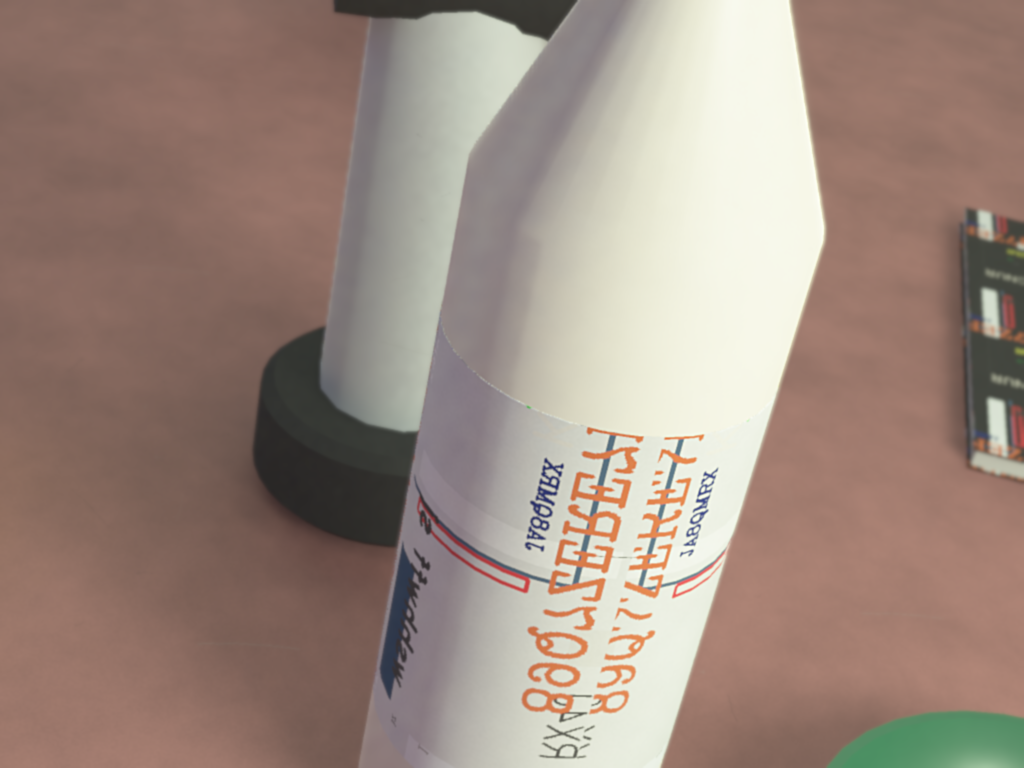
Prompt: Report the depth value at pixel [787, 136]. In metres, please. Round it.
Response: 0.34 m

Prompt: Length of the straight line joining pixel [787, 136] and pixel [624, 629]? In metres, please. Round it.
Response: 0.11 m

Prompt: Figure out whether pixel [411, 176] or pixel [501, 647] is nearer the camera.
Response: Pixel [501, 647]

